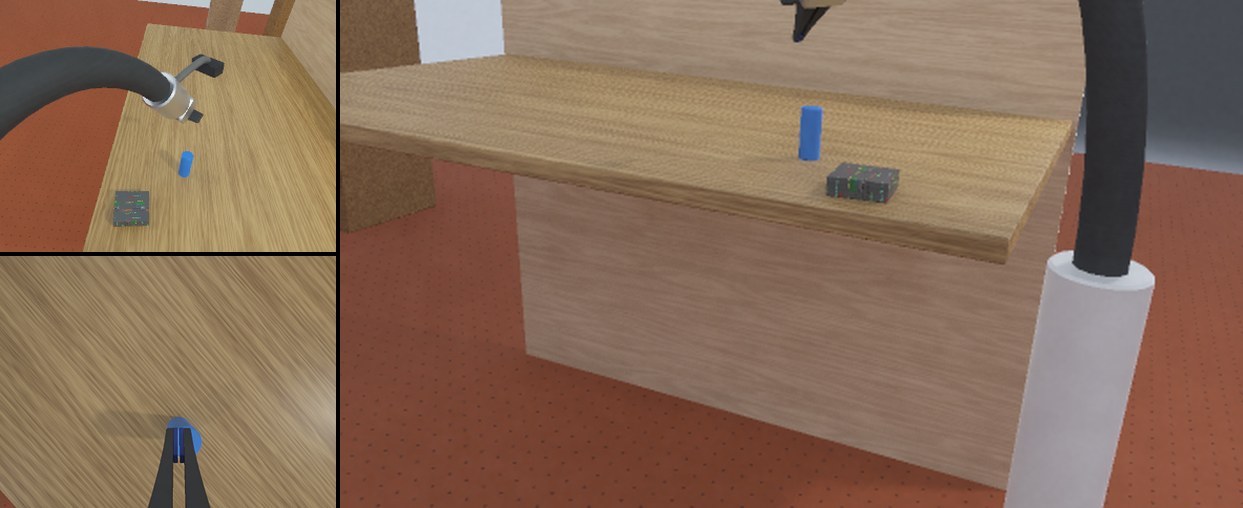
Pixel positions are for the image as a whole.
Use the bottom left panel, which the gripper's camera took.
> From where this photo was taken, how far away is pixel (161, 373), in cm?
about 27.2 cm
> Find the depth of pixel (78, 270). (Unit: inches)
about 10.7 in
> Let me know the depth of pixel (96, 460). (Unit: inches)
about 10.4 in
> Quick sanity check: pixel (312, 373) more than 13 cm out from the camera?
yes
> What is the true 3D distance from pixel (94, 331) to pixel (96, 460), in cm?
about 15.6 cm
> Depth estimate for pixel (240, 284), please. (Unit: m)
about 0.281 m
